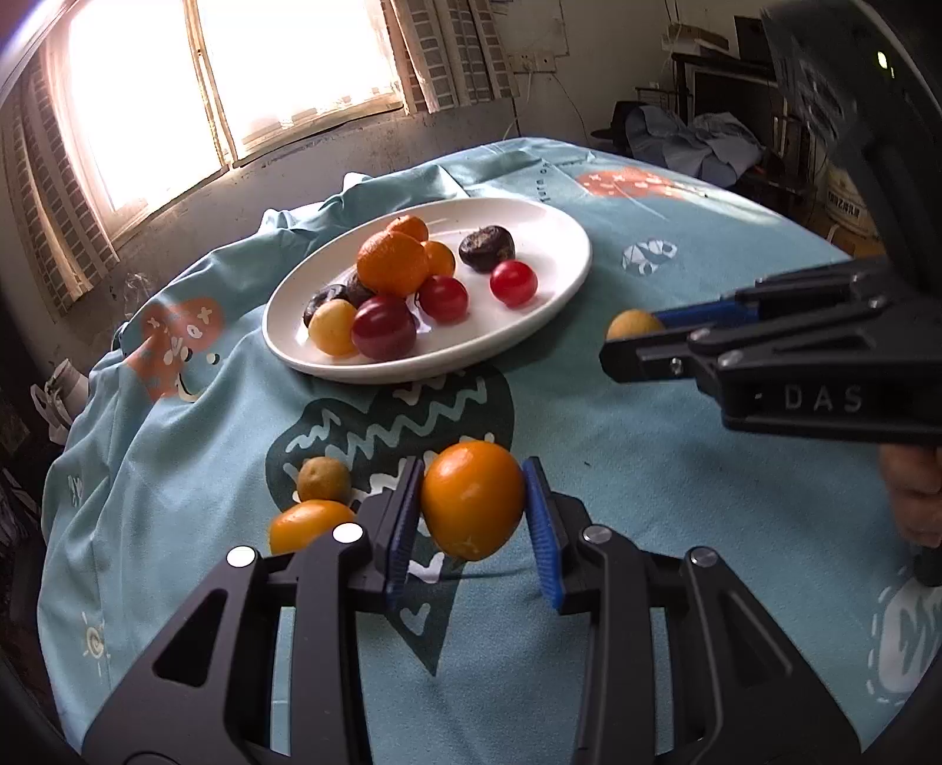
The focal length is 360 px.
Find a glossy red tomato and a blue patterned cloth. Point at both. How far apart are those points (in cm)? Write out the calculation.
Glossy red tomato: at (384, 325), depth ≈ 19.9 cm
Blue patterned cloth: at (194, 434), depth ≈ 20.5 cm
Difference in the image plane ≈ 16.9 cm
Depth difference = 20.5 − 19.9 = 0.6 cm
Total distance = √(difference in the image plane² + depth difference²) = √(16.9² + 0.6²) = 16.9 cm
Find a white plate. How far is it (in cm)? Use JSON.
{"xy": [554, 245], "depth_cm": 27.4}
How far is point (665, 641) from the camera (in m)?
0.09
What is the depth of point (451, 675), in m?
0.10
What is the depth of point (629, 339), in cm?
12.7
